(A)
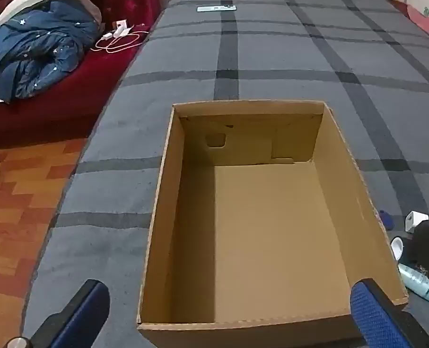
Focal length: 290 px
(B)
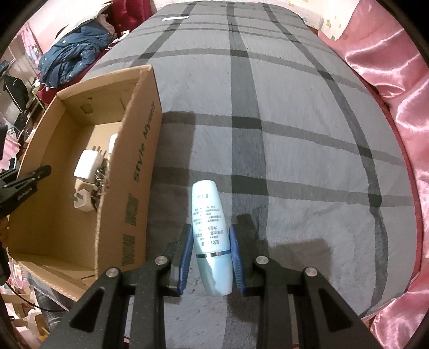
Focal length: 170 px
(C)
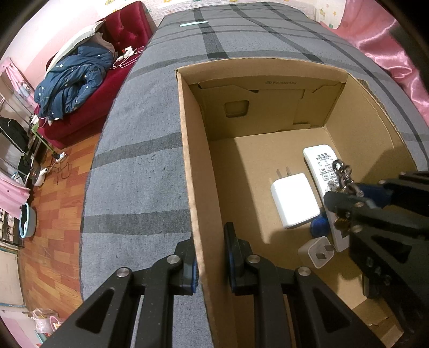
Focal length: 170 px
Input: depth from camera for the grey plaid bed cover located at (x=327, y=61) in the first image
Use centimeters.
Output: 71.9cm.
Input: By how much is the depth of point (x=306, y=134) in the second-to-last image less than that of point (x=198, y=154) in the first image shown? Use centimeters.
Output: 18.5cm.
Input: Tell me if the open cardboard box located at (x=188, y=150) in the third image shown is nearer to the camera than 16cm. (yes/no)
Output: Yes.
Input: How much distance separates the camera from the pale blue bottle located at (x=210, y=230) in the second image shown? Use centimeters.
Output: 10.9cm.
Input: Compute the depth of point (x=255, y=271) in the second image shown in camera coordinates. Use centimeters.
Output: 7.1cm.
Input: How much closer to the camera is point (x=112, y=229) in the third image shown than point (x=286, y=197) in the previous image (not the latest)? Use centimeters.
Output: 4.0cm.
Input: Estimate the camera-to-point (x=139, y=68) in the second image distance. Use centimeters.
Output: 18.0cm.
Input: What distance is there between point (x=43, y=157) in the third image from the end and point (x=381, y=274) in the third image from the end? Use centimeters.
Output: 168.6cm.
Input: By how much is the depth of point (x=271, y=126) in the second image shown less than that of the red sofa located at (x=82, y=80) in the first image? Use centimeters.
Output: 99.7cm.
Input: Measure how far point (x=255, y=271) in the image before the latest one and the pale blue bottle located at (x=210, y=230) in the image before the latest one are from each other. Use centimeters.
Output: 4.6cm.
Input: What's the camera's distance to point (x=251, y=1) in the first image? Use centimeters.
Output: 117.4cm.
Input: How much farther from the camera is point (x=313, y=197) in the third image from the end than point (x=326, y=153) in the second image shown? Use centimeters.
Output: 15.8cm.
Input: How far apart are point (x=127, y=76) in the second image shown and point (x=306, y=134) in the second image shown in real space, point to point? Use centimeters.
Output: 33.2cm.
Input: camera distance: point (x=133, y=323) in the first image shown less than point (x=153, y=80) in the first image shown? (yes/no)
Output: Yes.
